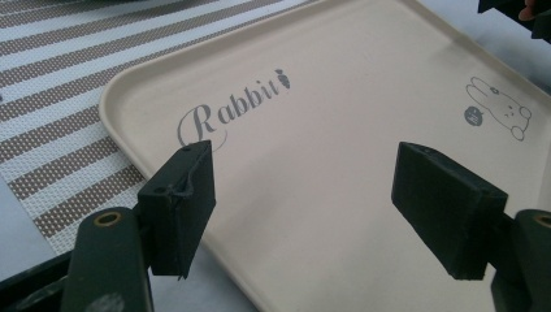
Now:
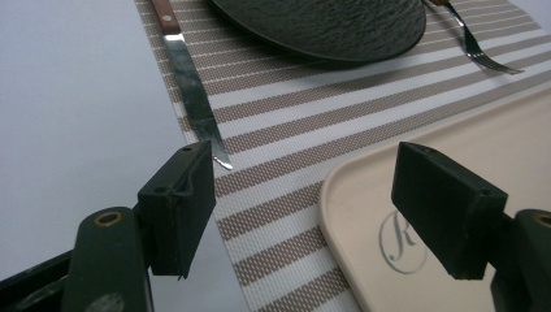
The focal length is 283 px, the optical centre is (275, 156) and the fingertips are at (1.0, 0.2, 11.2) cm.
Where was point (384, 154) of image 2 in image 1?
[181, 60]
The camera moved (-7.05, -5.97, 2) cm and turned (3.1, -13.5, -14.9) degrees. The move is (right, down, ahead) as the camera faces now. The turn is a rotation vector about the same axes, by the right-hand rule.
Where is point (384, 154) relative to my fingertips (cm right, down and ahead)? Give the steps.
Same point in image 1: (181, 60)
Lens distortion: small
With the camera's turn undone = (181, 60) rotated by (-3.1, 13.5, 14.9) degrees = (275, 69)
Parallax in x = 275 − 384 = -109 px
Pixels from centre = 275 − 275 = 0 px
Depth = (focal length × move right − pixels from centre × move ahead) ÷ parallax = (283 × (-7.05) − 0 × 2) ÷ (-109) = (-1995.15 − 0) ÷ (-109) = -1995.15 ÷ (-109) = 18.3 cm
Right of the camera = (x − centre x) × depth ÷ focal length = (384 − 275) × 18.3 ÷ 283 = 7.0 cm
Down from the camera = (y − centre y) × depth ÷ focal length = (154 − 156) × 18.3 ÷ 283 = -0.1 cm
From the fingertips = (right, down, depth) − fingertips = (7.0, -0.1, 18.3) − (1.0, 0.2, 11.2) = (6.0, -0.3, 7.1) cm
If I closed now, would that point be between the fingertips? no
